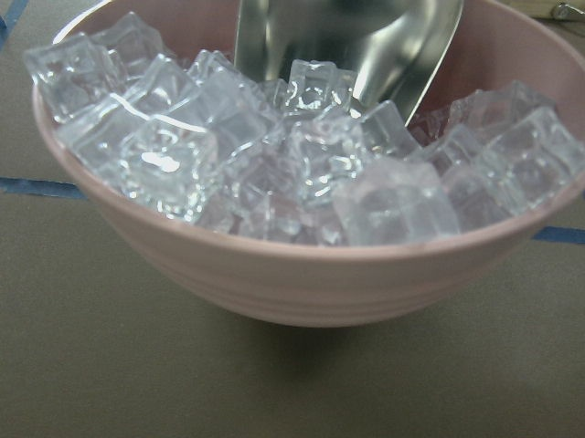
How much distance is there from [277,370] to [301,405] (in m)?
0.019

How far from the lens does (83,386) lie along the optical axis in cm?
19.4

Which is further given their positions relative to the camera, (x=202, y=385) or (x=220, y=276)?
(x=202, y=385)

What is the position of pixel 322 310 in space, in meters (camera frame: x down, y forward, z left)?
(0.027, 0.131, -0.009)

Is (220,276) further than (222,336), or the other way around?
(222,336)

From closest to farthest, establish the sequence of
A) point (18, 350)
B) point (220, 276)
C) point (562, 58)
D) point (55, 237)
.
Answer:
point (220, 276) → point (562, 58) → point (18, 350) → point (55, 237)

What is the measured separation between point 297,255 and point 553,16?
0.382 metres

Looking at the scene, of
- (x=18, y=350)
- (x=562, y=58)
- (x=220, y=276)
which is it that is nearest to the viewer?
(x=220, y=276)

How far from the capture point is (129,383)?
196 millimetres

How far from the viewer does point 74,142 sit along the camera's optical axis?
0.133 m

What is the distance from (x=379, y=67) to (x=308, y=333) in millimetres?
138

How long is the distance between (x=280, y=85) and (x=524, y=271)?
0.172 metres

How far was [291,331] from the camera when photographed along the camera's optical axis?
0.215 meters

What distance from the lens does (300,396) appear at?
201 mm

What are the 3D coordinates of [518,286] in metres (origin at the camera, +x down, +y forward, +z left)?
(0.036, 0.239, -0.127)

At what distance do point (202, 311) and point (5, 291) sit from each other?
0.098 meters

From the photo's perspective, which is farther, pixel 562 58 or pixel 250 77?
pixel 250 77

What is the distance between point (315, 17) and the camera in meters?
0.206

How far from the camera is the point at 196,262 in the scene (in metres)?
0.115

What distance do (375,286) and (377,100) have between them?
0.417 ft

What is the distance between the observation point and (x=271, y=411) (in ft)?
0.644

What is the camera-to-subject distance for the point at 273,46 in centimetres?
21.2

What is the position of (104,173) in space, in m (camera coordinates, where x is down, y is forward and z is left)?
(-0.015, 0.134, 0.060)
